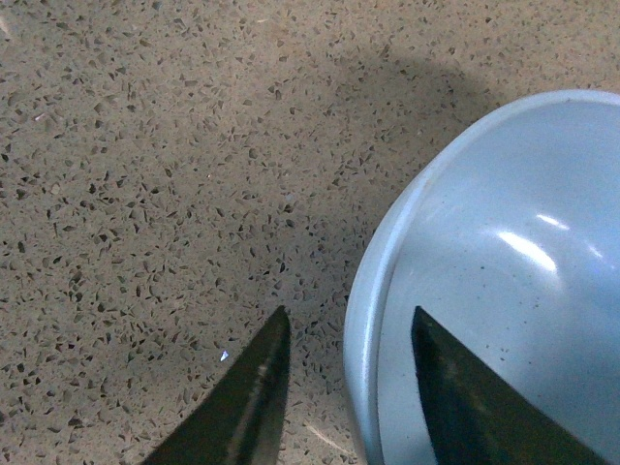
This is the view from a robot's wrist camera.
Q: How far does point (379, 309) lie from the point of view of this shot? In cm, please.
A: I'd say 7.5 centimeters.
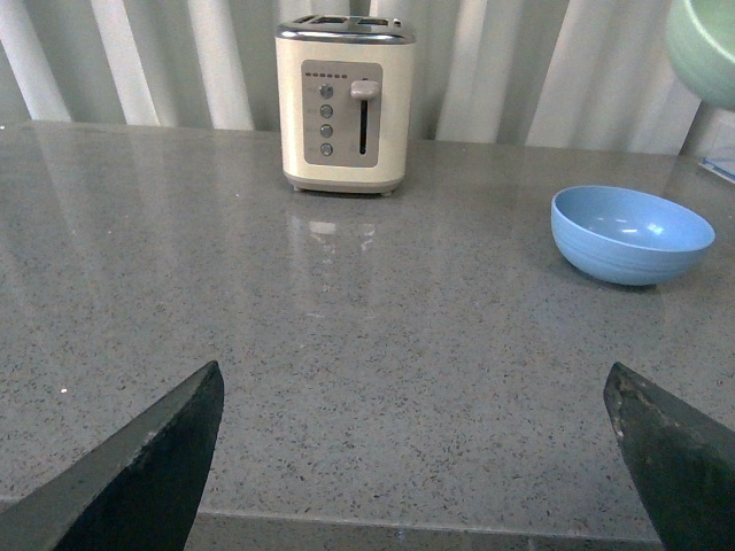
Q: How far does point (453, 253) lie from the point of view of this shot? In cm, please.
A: I'd say 45.0 centimeters.
